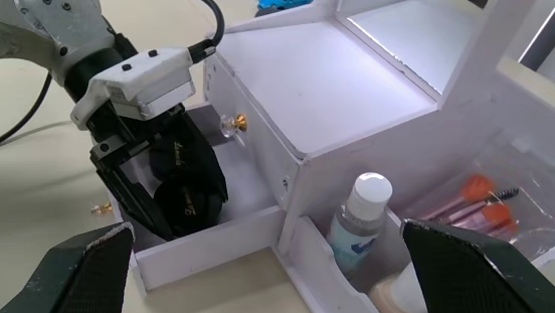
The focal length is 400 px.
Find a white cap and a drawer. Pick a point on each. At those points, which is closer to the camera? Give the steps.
White cap: at (370, 195), depth ≈ 23.6 cm
Drawer: at (225, 93), depth ≈ 32.2 cm
Comparison: 23.6 < 32.2
Answer: white cap
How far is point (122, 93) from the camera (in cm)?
21.6
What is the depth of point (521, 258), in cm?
7.3
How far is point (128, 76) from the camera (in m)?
0.213
